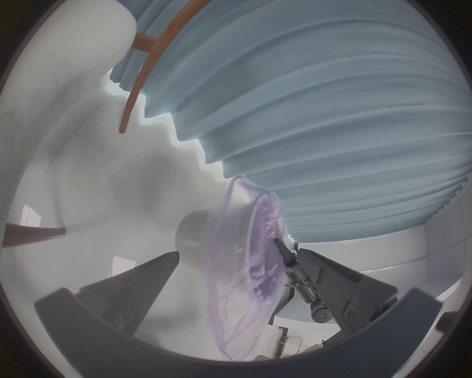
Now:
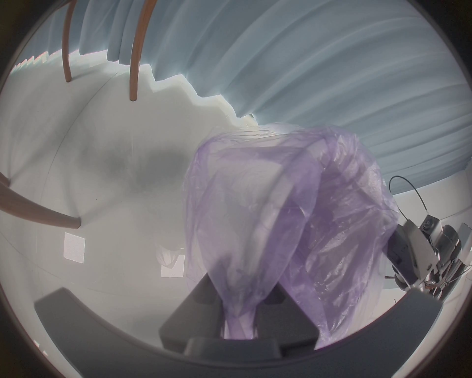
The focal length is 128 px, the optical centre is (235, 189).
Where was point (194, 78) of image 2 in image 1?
[178, 122]
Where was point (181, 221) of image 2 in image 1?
[141, 246]
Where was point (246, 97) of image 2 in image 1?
[217, 150]
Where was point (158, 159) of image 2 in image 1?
[132, 194]
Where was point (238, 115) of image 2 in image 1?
[207, 162]
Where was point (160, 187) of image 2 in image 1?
[130, 217]
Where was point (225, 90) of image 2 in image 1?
[203, 137]
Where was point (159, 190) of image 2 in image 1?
[129, 220]
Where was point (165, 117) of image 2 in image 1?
[145, 155]
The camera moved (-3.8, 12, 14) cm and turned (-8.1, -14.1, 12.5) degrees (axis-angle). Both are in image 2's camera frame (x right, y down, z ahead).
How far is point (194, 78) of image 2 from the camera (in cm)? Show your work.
Match in image 1: (178, 122)
Lens distortion: too large to triangulate
Depth by eye: about 42.2 cm
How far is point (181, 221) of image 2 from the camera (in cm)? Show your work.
Match in image 1: (141, 246)
Lens distortion: too large to triangulate
Depth by eye: about 35.8 cm
